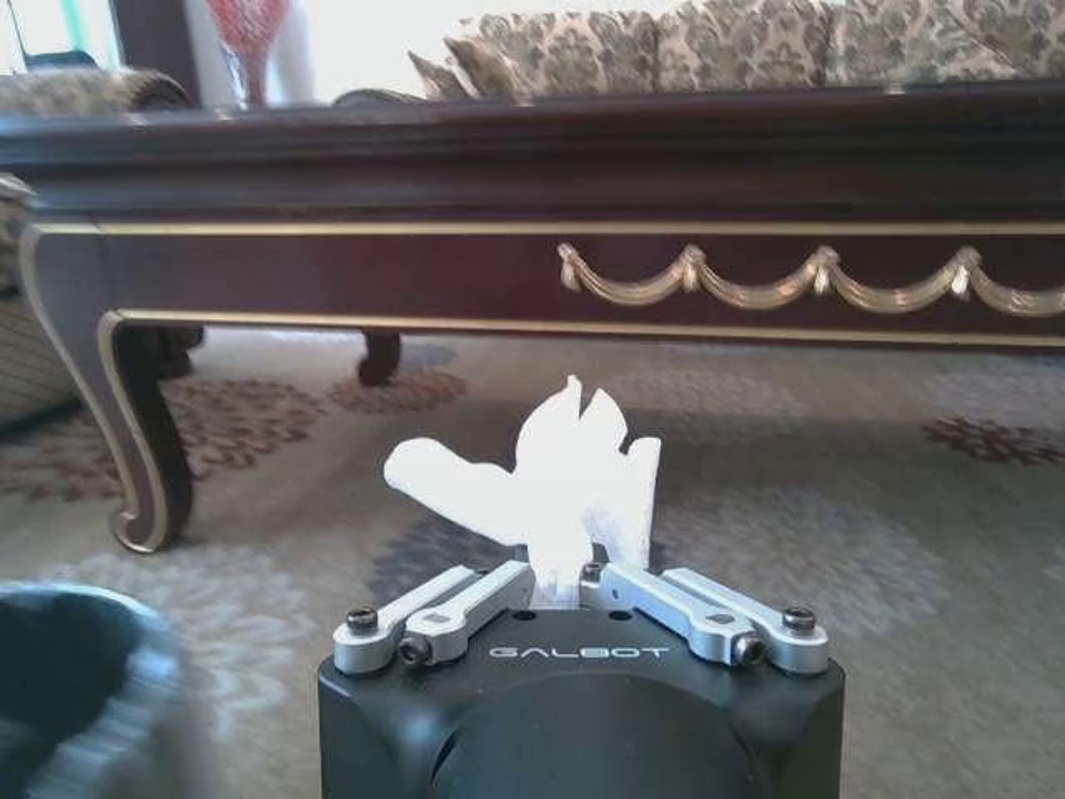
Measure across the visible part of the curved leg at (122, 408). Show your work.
Physical span ≈ 37.8 cm
Edges: (58, 235), (171, 538)
Apparent span = √((171 - 58)² + (538 - 235)²) = 323 px
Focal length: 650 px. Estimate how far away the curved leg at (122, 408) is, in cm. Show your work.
Distance = focal length × physical span / apparent span = 650 × 37.8 / 323 = 76.1 cm
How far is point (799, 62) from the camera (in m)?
2.016
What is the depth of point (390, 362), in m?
1.463
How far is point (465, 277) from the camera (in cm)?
61.9
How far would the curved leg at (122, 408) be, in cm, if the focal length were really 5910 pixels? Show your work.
Distance = focal length × physical span / apparent span = 5910 × 37.8 / 323 = 691.6 cm
